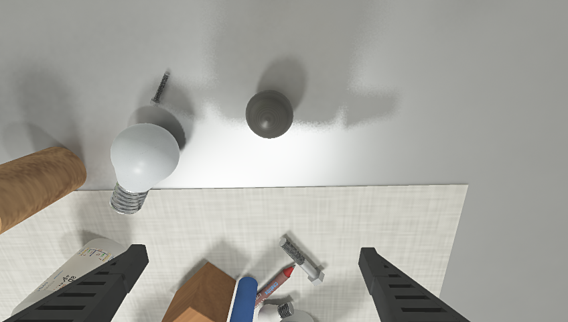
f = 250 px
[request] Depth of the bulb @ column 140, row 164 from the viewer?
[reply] Depth: 184 mm.
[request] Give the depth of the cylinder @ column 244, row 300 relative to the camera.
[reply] I'd estimate 255 mm.
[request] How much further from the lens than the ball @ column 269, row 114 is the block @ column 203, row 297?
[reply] It's 60 mm farther away.
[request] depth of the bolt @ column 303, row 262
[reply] The camera is 261 mm from the bolt @ column 303, row 262.
